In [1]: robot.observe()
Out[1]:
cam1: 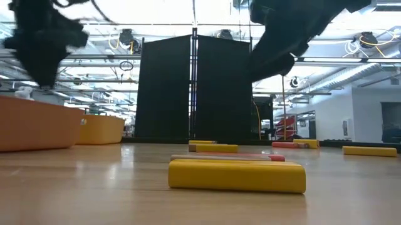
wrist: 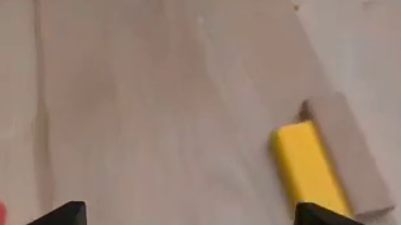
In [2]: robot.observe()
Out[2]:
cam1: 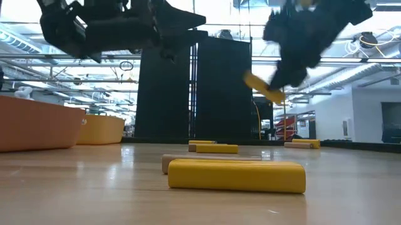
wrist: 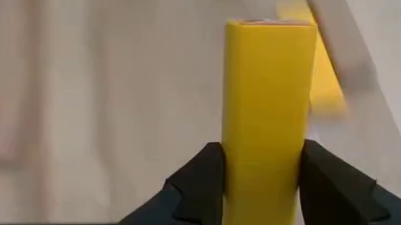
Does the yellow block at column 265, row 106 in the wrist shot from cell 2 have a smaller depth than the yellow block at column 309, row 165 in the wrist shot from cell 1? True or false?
True
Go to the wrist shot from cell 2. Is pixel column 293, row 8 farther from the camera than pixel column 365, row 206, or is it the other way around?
Pixel column 293, row 8
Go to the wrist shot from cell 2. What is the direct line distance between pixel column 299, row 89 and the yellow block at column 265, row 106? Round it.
Approx. 1cm
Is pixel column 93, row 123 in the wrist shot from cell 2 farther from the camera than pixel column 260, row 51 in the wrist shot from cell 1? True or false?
False
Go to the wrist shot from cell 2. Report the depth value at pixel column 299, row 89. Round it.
Approx. 9cm
